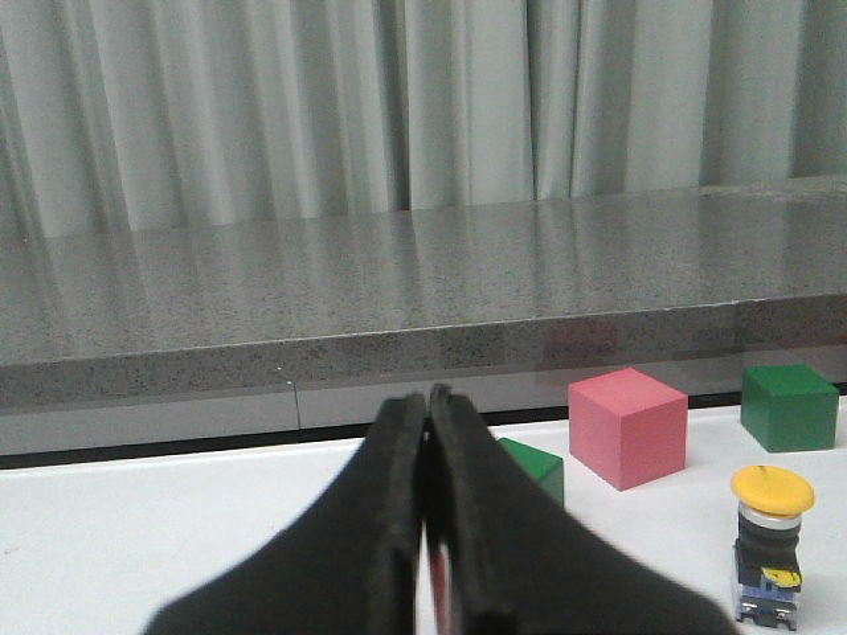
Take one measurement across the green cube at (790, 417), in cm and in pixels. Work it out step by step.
Physical size ≈ 6.7 cm
Edges: (790, 365), (790, 450)
Size in the image = 450 - 365 = 85 px
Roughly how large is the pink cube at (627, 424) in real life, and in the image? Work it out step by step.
Physical size ≈ 9.2 cm
Edges: (627, 368), (627, 487)
Size in the image = 487 - 368 = 119 px
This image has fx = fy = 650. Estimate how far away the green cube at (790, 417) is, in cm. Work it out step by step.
Distance from the camera = focal length · physical size / size in the image = 650 · 6.7 / 85 = 51.2 cm
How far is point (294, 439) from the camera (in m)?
0.58
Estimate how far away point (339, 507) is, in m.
0.08
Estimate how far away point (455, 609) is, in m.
0.07
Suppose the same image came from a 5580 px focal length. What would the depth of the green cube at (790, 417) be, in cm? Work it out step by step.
Distance from the camera = focal length · physical size / size in the image = 5580 · 6.7 / 85 = 439.8 cm
